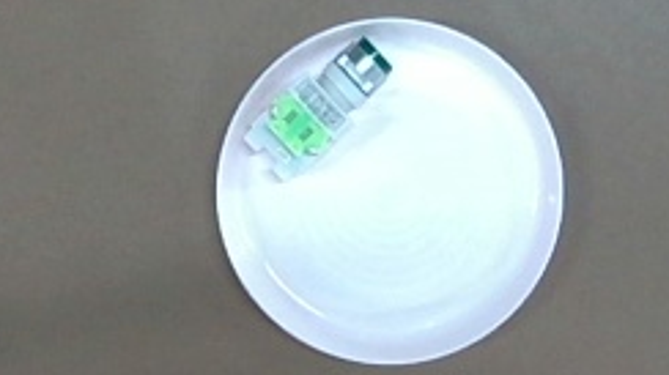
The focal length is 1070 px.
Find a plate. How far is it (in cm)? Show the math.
Location: (396, 253)
Opposite edges: (217, 190), (560, 190)
Size in the image = 560 − 217 = 343 px
Physical size ≈ 18.4 cm
Distance from the camera = focal length × physical size / size in the image = 1070 × 18.4 / 343 = 57.4 cm
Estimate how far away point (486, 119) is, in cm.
56.9
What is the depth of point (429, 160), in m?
0.57
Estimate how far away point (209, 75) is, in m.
0.58
